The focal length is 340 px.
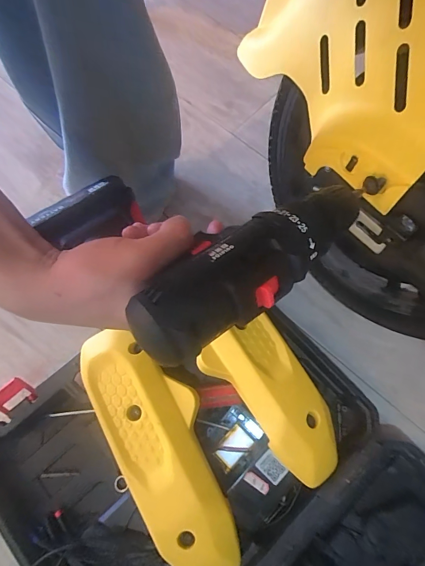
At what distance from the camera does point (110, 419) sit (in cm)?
38.5

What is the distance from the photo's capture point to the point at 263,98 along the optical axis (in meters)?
0.67

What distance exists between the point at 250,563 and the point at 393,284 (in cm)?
36.5

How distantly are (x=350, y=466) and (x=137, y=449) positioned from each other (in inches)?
9.87

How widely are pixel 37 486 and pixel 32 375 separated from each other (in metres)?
0.14

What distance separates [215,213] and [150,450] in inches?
15.12

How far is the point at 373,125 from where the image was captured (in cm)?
27.6

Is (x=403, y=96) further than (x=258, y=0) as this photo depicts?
No

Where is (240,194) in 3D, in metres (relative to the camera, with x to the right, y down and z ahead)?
(0.049, -0.157, 0.604)

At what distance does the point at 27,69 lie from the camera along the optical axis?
0.835ft

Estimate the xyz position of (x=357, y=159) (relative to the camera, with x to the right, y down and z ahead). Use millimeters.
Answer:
(120, -103, 284)

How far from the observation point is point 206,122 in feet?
2.05

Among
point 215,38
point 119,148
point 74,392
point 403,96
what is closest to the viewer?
point 403,96

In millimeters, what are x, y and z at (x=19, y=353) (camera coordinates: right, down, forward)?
(-282, 104, 500)

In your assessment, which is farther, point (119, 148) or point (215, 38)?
point (215, 38)

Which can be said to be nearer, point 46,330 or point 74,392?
point 74,392

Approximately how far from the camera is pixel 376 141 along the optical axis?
27.3cm

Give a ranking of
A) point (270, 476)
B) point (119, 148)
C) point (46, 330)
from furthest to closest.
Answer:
point (46, 330), point (270, 476), point (119, 148)

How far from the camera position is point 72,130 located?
0.923 ft

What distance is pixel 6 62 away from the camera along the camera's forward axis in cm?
24.6

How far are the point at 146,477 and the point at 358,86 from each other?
0.42 meters

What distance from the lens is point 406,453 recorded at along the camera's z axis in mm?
442

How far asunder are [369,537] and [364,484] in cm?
5.6
